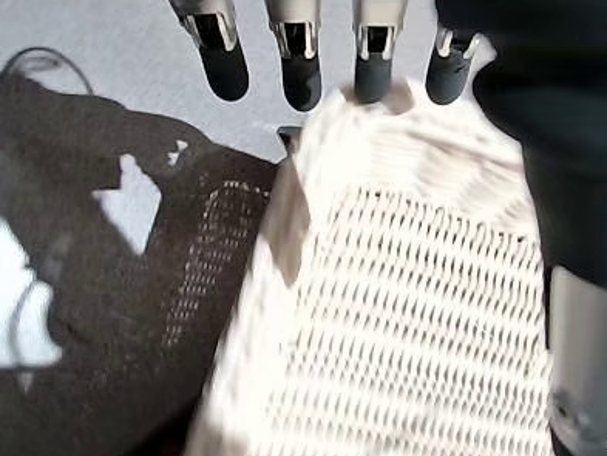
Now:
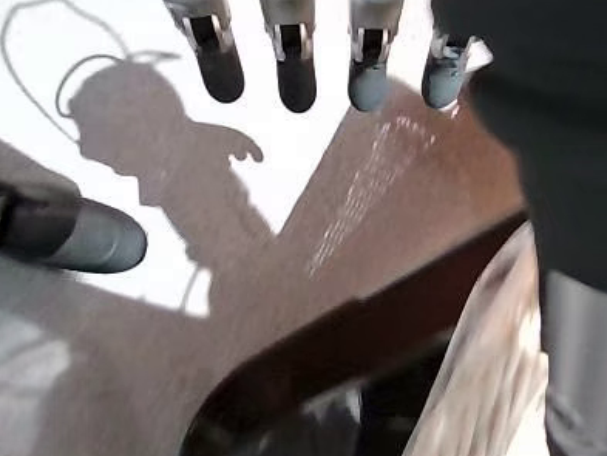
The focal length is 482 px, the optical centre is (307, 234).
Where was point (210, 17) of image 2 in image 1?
on the gripper
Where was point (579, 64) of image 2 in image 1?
on the gripper
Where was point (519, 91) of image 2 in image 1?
on the gripper
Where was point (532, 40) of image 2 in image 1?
on the gripper
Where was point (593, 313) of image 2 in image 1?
on the gripper
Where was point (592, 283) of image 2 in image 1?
on the gripper
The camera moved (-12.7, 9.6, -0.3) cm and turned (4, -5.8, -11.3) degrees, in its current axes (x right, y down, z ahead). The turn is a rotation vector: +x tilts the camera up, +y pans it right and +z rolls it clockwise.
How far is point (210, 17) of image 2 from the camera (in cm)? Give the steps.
In image 1: it moves with the camera, so can't triangulate
Estimated depth ≈ 13.7 cm
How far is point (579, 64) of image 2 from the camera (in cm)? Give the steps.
In image 1: it moves with the camera, so can't triangulate
Estimated depth ≈ 5.3 cm
